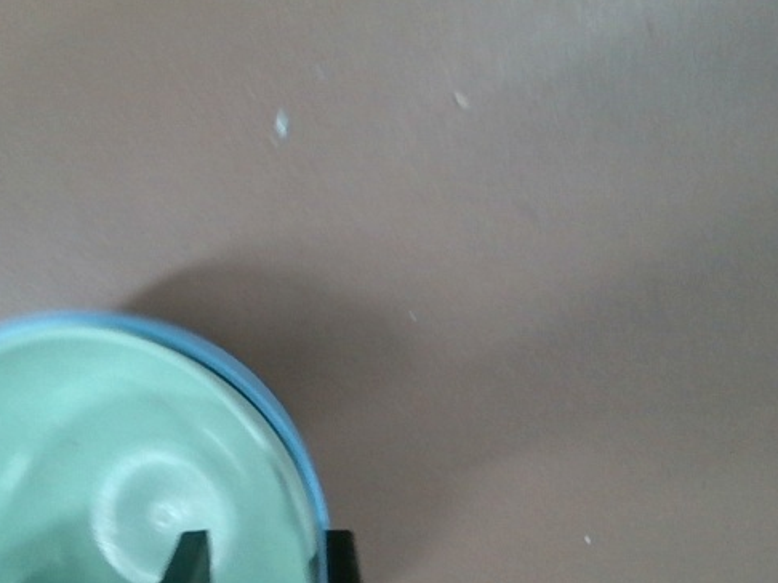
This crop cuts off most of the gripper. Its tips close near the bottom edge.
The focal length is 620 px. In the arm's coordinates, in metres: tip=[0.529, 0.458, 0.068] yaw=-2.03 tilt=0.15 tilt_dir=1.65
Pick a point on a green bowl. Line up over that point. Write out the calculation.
Green bowl: at (31, 481)
Spot straight below the gripper: (283, 509)
Offset right in the image ≈ -0.084 m
Offset up in the image ≈ 0.007 m
Image right, in the arm's axes = (cos(yaw), sin(yaw)) = (cos(-2.03), sin(-2.03)) = (-0.443, -0.896)
Image up, in the arm's axes = (-sin(yaw), cos(yaw)) = (0.896, -0.443)
Move = offset right * image right + offset up * image up = -0.084 * (-0.443, -0.896) + 0.007 * (0.896, -0.443) = (0.043, 0.072) m
Target = tip + move = (0.529, 0.458) + (0.043, 0.072) = (0.572, 0.530) m
Length of the move = sqrt(0.043^2 + 0.072^2) = 0.084 m
Lined up to begin with (within 0.02 m)? 0.084 >= 0.02, so no
